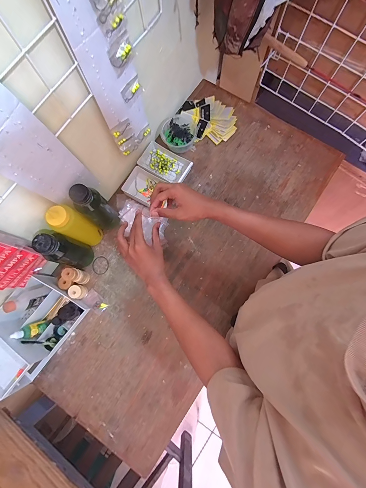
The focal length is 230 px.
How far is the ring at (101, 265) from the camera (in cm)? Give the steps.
Opposite edges: (100, 255), (100, 275)
Actual size ≈ 5.5 cm
Apparent size = 275 - 255 = 20 px
Depth = focal length · actual size / apparent size = 230 · 5.5 / 20 = 63.2 cm
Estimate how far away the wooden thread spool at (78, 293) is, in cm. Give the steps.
Opposite edges: (67, 292), (88, 292)
Actual size ≈ 5.4 cm
Apparent size = 88 - 67 = 21 px
Depth = focal length · actual size / apparent size = 230 · 5.4 / 21 = 59.1 cm
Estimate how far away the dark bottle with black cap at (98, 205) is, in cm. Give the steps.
Opposite edges: (72, 185), (114, 228)
Actual size ≈ 14.8 cm
Apparent size = √((114 - 72)² + (228 - 185)²) = 60 px
Depth = focal length · actual size / apparent size = 230 · 14.8 / 60 = 56.7 cm
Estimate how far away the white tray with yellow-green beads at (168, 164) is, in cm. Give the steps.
Opposite edges: (143, 152), (186, 176)
Actual size ≈ 14.3 cm
Apparent size = √((186 - 143)² + (176 - 152)²) = 49 px
Depth = focal length · actual size / apparent size = 230 · 14.3 / 49 = 67.1 cm
